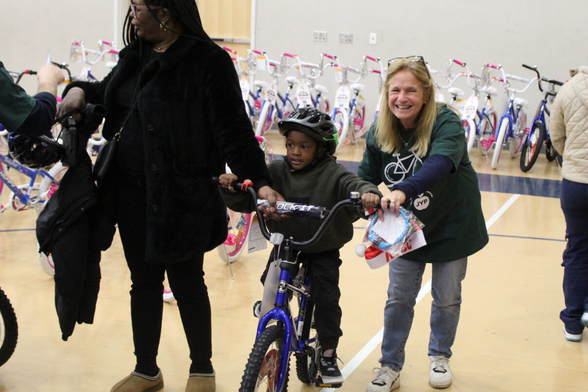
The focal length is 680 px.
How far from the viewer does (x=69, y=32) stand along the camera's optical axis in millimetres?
13096

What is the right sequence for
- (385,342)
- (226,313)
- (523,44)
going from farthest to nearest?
(523,44) > (226,313) > (385,342)

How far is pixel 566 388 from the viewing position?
3091 millimetres

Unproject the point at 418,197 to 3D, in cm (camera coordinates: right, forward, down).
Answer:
(50, 270, 1)

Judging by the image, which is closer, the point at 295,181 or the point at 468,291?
the point at 295,181

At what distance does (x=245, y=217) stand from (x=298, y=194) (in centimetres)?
224

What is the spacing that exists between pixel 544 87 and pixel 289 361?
30.6ft

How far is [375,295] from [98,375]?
182cm

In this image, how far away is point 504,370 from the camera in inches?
129

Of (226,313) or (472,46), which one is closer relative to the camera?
(226,313)

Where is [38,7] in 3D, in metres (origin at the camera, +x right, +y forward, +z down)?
(-4.86, 13.17, -3.58)

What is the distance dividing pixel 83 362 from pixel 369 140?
1696mm

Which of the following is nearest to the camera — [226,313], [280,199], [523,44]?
[280,199]

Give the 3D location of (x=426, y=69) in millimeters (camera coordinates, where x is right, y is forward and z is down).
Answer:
(528, 2680, -502)

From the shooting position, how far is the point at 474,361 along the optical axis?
11.1 ft

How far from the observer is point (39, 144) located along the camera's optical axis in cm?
251

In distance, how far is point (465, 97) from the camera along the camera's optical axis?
1141cm

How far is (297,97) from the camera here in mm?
9782

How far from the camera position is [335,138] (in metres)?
2.61

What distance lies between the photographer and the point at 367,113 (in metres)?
11.6

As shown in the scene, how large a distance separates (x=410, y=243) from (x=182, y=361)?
1485 millimetres

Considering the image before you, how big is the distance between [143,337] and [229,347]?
679 millimetres

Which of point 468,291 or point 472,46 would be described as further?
point 472,46
